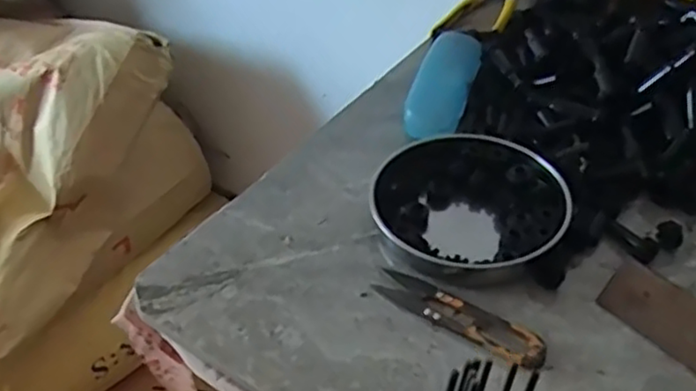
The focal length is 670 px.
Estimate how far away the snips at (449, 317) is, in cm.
43.3
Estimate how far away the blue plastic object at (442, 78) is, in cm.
61.6
